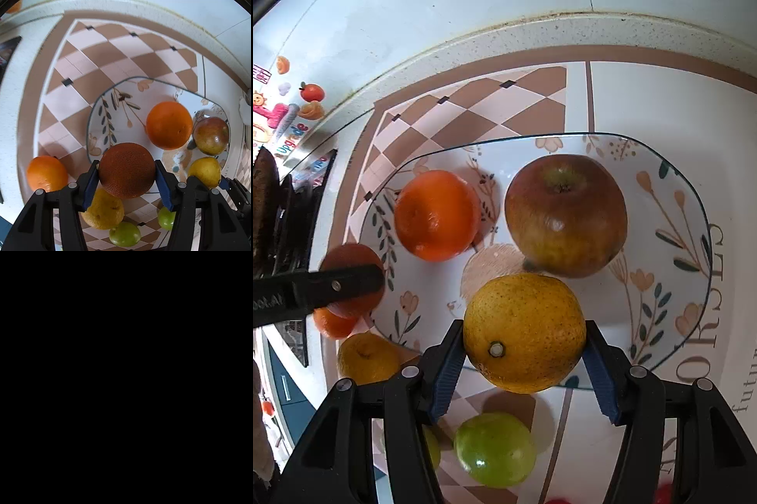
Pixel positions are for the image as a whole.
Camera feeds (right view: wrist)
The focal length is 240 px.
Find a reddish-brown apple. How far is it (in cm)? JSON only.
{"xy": [565, 215], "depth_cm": 10.0}
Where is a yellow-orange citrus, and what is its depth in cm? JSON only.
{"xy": [524, 331], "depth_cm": 9.3}
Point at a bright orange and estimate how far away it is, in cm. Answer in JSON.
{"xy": [437, 215], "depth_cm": 13.1}
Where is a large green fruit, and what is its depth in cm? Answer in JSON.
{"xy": [494, 450], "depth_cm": 11.2}
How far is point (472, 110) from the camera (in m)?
0.20
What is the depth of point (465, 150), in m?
0.17
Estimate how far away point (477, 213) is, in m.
0.15
